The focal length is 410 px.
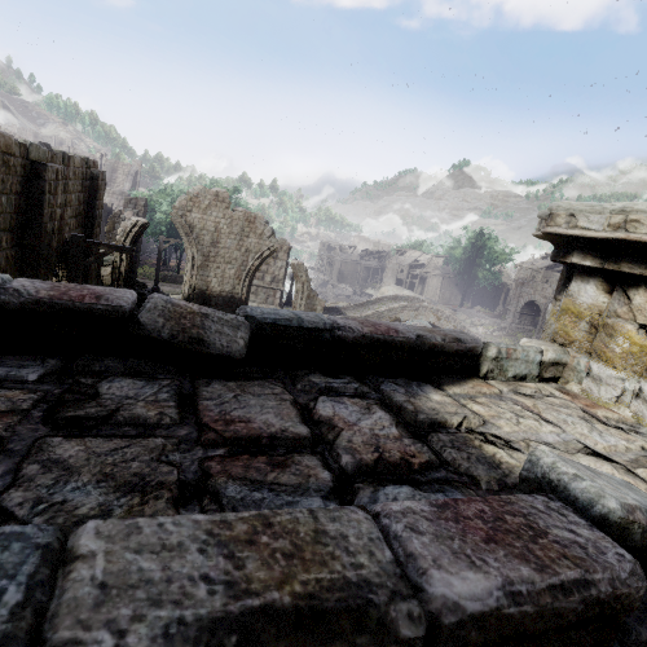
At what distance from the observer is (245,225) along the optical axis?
2155 cm

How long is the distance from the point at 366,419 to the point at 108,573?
1.40 metres

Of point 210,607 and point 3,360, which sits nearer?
point 210,607

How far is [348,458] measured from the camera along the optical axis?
158cm

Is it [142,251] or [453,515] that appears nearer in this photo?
[453,515]

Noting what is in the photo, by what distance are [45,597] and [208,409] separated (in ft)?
3.75

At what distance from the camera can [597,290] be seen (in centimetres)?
304

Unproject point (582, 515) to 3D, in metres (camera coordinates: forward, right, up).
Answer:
(1.07, 0.68, -0.50)

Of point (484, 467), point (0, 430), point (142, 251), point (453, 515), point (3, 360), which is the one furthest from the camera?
point (142, 251)

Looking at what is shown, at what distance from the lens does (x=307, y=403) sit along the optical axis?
199 cm

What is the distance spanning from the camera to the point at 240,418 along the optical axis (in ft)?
5.64

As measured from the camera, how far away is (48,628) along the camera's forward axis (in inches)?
22.1

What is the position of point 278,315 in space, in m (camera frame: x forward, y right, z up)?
(2.45, -0.26, 0.05)

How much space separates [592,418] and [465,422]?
1.06 m

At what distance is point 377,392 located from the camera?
229 centimetres

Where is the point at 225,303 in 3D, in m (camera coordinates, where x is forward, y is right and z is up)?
(22.41, -5.23, 1.09)

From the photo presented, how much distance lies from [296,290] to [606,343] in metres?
20.9

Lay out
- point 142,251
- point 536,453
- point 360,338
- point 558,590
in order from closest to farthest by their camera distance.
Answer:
point 558,590 < point 536,453 < point 360,338 < point 142,251

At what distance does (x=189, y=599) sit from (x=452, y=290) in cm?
7528

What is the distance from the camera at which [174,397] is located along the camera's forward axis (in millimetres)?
1785

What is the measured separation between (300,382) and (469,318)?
186 ft

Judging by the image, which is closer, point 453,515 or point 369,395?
point 453,515

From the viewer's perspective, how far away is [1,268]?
9.55 metres
